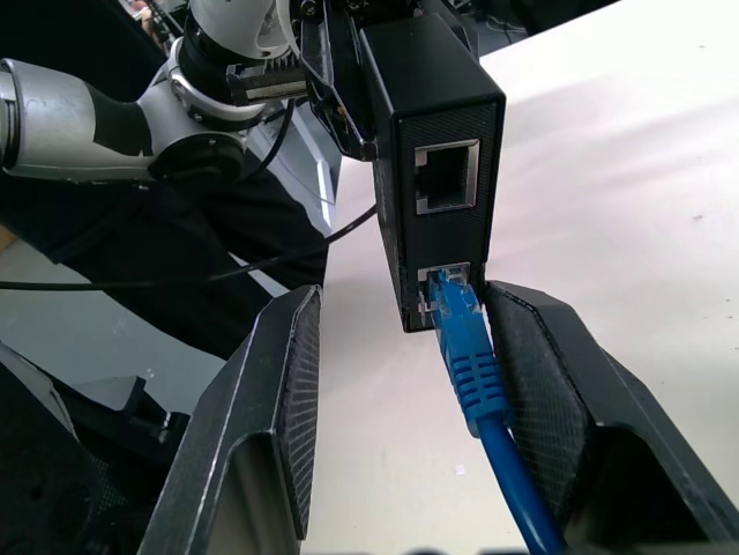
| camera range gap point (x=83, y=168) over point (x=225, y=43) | 0.039 meters. |
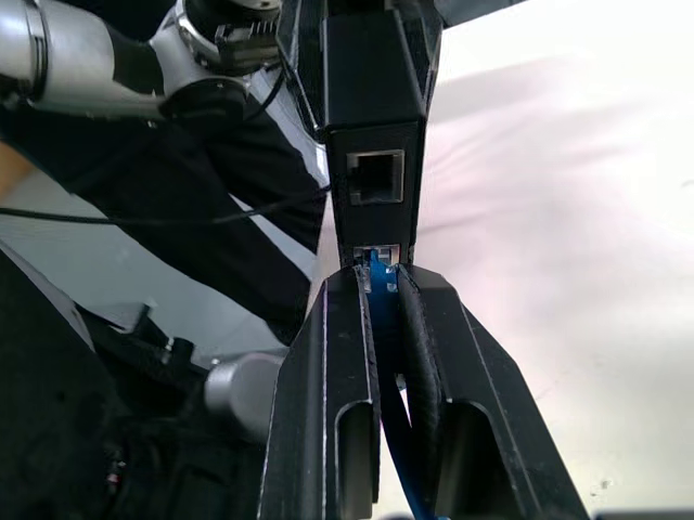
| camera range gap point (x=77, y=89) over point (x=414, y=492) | 0.189 meters. |
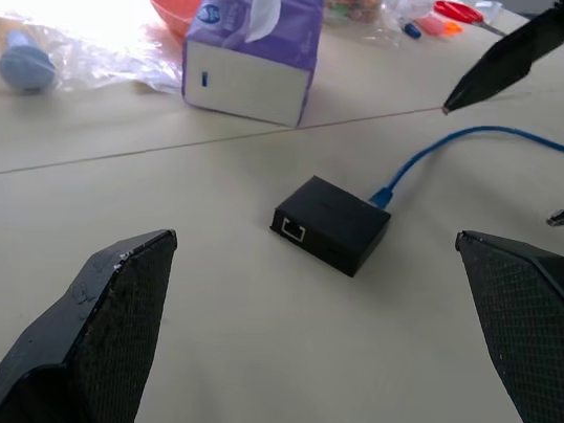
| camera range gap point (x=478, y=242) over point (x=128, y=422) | 0.025 meters. |
